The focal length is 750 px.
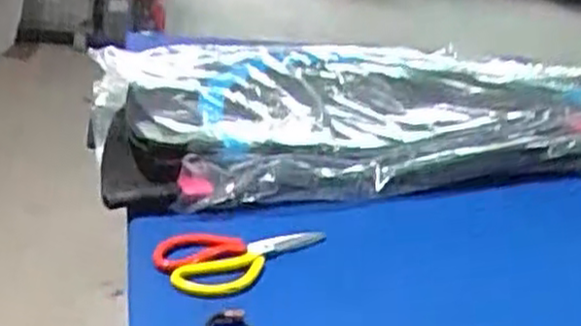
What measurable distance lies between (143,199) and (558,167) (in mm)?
668

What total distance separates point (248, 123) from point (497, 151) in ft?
1.24

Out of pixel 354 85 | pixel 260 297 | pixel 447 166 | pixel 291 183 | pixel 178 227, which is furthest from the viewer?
pixel 354 85

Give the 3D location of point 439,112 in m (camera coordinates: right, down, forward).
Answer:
(0.240, -0.082, 1.232)

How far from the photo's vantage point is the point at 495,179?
115.7 cm

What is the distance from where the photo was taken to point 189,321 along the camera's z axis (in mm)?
707

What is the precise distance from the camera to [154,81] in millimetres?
1220

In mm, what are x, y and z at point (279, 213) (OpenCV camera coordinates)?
(-15, 65, 954)

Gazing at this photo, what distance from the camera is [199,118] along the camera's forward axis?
1.04 metres

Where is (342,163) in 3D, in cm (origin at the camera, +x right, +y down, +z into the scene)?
(7.2, 0.1, 105.0)

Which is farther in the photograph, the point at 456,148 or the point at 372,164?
the point at 456,148

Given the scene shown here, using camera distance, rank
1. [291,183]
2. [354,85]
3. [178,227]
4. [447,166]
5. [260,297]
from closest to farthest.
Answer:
[260,297] → [178,227] → [291,183] → [447,166] → [354,85]

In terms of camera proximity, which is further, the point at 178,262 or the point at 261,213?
the point at 261,213

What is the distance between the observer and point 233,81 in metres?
1.27

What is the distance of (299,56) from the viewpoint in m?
1.45

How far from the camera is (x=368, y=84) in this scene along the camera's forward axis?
134.7 centimetres

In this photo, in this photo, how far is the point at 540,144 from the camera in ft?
3.84

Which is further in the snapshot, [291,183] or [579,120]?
[579,120]

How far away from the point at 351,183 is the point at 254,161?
14.6 centimetres

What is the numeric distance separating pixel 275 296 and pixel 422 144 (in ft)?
1.46

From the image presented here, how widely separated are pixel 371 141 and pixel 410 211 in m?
0.18

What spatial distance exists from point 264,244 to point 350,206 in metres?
0.19

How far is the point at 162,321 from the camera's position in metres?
0.70
